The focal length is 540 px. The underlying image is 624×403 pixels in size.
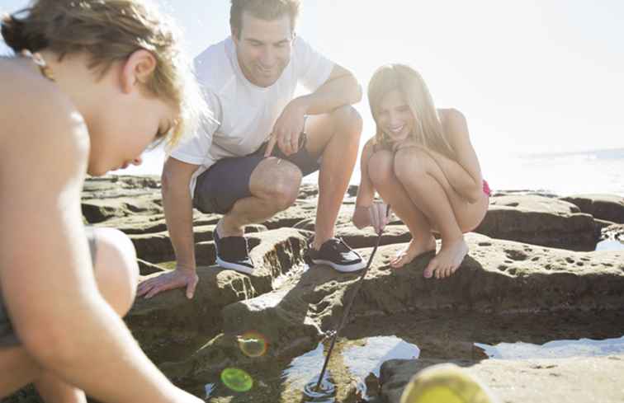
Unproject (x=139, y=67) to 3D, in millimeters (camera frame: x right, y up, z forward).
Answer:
(-393, 306, 1225)

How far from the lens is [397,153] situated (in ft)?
9.85

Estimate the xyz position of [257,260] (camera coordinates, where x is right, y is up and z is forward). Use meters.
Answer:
(-0.33, -0.35, 3.24)

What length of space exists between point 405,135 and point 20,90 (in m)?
2.48

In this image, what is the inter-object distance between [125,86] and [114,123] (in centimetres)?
9

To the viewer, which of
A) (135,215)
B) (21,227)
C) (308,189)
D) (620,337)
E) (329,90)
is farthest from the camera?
(308,189)

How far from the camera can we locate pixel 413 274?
2.88 meters

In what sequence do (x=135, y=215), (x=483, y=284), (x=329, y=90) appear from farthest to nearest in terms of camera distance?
(x=135, y=215)
(x=329, y=90)
(x=483, y=284)

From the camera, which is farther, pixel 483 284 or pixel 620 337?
pixel 483 284

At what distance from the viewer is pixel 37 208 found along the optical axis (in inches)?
36.8

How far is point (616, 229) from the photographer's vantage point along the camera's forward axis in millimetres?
5203

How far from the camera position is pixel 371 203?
10.7ft

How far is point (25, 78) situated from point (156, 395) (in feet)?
2.21

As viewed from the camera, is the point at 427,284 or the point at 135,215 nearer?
the point at 427,284

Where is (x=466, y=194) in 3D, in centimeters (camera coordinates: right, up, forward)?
(88, 4, 306)

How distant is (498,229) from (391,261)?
2.22 metres

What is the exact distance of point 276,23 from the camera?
294 centimetres

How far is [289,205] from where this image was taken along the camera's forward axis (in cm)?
316

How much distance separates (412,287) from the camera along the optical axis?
2869 mm

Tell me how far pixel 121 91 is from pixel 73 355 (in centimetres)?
58

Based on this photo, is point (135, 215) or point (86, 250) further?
point (135, 215)

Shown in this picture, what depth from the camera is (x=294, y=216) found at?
5.66m

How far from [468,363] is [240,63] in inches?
82.0
